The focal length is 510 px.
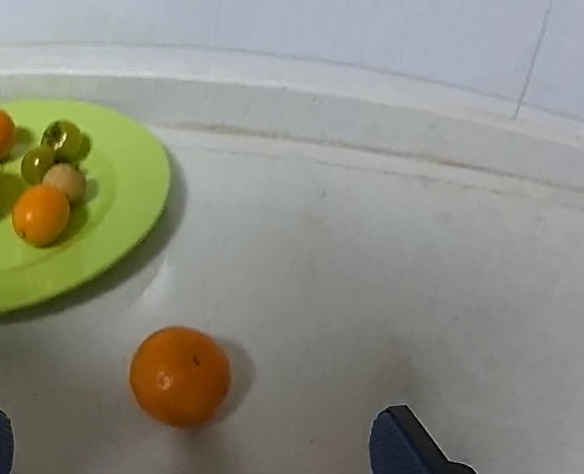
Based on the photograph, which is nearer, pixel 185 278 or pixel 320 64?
pixel 185 278

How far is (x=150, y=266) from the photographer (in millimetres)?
276

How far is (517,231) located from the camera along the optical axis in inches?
14.30

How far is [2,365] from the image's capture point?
209mm

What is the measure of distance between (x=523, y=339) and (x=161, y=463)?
215 mm

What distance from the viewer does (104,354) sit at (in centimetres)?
22.7

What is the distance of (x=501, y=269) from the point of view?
1.071 feet

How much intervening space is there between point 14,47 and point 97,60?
2.92 inches

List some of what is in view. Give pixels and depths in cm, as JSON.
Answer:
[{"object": "green plate", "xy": [125, 209], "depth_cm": 28.5}]

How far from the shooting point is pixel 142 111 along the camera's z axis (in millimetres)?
382

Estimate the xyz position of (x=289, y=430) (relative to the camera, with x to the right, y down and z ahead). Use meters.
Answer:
(0.001, 0.085, 0.216)

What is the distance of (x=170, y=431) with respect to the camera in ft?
0.672

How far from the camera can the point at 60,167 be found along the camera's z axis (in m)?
0.284

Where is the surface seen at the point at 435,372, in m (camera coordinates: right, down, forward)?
(0.076, 0.068, 0.254)

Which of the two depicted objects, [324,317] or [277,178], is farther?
[277,178]

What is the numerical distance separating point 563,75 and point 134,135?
0.353 m

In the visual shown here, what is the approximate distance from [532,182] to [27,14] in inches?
17.47

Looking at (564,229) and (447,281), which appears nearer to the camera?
(447,281)
